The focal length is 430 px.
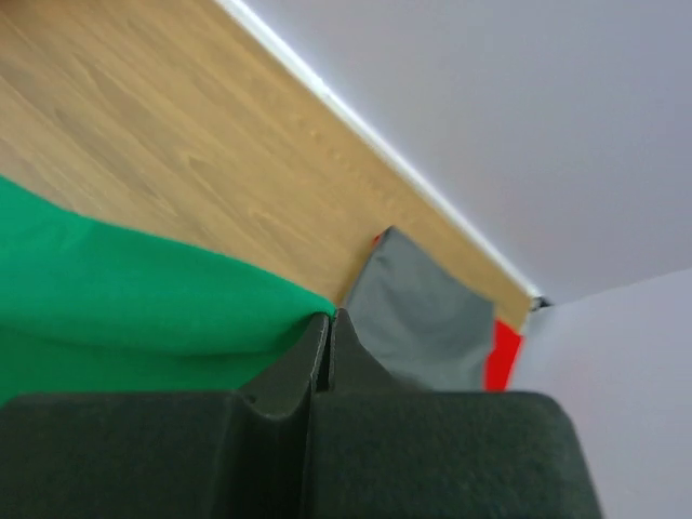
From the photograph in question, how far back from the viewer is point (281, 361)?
3.83 inches

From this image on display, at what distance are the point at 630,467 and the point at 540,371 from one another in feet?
0.733

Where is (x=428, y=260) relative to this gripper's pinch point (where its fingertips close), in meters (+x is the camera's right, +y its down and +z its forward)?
(0.119, -0.022, 0.456)

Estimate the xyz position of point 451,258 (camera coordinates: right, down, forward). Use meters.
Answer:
(0.166, -0.005, 0.690)

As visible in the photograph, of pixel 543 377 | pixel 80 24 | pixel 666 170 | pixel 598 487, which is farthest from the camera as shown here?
pixel 543 377

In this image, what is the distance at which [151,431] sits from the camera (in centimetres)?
3.3

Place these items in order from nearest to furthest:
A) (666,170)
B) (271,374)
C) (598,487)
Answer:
(271,374) < (598,487) < (666,170)

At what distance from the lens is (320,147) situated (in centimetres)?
64.8

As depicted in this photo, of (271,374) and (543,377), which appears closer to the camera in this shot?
(271,374)

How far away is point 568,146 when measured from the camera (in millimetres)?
544

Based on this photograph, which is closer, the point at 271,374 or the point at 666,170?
the point at 271,374

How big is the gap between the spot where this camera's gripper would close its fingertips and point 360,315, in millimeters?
386

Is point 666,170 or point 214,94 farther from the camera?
point 214,94

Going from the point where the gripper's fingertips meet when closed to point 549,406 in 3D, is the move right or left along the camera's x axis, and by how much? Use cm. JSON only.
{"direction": "right", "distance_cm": 2.2}

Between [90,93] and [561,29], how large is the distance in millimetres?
561

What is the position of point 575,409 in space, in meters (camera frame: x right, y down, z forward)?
(0.295, 0.192, 0.548)

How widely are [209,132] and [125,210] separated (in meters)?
0.157

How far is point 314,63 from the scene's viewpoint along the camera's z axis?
67.6 cm

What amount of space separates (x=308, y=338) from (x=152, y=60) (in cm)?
60.5

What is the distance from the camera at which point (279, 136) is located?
2.043 feet

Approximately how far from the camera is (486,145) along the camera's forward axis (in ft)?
2.004

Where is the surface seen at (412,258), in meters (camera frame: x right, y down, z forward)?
(0.088, -0.004, 0.587)

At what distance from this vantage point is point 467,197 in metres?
0.697

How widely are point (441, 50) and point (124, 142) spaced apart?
0.419 meters

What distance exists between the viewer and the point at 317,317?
138mm

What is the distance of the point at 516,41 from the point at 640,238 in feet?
1.039

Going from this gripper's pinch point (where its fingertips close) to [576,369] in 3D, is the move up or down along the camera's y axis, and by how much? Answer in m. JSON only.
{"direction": "down", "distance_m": 0.133}
